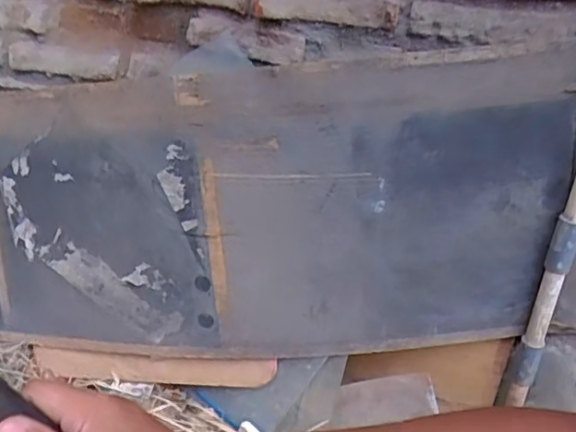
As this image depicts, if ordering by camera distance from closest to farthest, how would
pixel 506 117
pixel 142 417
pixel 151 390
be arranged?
pixel 142 417 → pixel 506 117 → pixel 151 390

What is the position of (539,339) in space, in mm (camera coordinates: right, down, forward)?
(395, 194, 877)

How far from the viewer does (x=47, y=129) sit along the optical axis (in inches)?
34.93

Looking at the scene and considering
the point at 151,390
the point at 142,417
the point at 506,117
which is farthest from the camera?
the point at 151,390

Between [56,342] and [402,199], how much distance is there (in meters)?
0.65

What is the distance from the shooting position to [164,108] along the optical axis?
78.4cm

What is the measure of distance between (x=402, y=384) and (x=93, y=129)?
632 millimetres

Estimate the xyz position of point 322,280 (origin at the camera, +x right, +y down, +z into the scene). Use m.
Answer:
(0.051, 0.095, 0.828)

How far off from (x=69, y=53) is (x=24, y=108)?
0.450ft

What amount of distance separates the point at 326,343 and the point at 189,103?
0.42 metres

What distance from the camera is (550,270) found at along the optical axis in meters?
0.83

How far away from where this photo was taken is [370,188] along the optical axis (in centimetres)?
78.9

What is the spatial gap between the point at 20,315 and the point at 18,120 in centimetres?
34.4

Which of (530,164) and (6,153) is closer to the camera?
(530,164)

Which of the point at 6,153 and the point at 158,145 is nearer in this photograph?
the point at 158,145

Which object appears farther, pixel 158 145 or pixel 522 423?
pixel 158 145

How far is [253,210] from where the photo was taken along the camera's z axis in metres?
0.81

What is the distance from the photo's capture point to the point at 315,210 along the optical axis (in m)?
0.79

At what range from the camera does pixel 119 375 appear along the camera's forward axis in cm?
95.9

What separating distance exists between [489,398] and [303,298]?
0.40 m

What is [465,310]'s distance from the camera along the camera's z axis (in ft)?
2.82

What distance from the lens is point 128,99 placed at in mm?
826

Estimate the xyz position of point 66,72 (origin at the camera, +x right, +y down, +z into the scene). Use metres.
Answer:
(-0.399, -0.258, 1.003)
